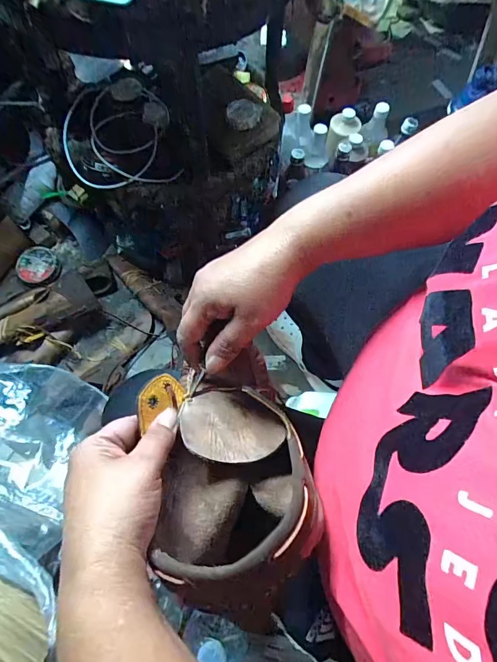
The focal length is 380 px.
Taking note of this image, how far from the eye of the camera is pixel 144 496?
0.750 feet

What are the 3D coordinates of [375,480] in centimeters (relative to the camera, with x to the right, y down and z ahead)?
(6.3, 7.5, 19.1)

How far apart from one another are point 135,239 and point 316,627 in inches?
29.49

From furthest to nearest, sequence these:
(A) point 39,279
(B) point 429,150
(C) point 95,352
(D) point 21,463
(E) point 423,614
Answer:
1. (A) point 39,279
2. (C) point 95,352
3. (D) point 21,463
4. (B) point 429,150
5. (E) point 423,614

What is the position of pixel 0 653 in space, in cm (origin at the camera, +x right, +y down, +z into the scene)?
(-16.3, 21.3, 25.3)

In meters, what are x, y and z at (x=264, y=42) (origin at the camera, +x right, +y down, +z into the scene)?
(0.027, -0.469, 0.623)

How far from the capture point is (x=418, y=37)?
3.793 ft

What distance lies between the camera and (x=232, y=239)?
877 millimetres

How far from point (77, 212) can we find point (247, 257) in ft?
2.479

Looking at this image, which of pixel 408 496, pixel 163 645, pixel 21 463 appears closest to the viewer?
pixel 408 496

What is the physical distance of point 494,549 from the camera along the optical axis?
0.419 feet

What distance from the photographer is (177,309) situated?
76.8cm

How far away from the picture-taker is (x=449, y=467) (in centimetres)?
15.7

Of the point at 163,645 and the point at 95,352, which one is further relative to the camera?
the point at 95,352

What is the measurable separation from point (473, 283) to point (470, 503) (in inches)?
3.98

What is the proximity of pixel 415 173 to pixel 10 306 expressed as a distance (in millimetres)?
814

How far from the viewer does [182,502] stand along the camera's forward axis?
0.908 ft

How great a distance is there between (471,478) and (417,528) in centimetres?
2.9

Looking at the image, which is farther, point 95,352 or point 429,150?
point 95,352

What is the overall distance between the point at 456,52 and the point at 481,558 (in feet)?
5.300

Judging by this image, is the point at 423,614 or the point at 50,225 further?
the point at 50,225

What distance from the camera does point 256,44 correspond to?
632 mm

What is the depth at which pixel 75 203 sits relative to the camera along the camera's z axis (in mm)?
883
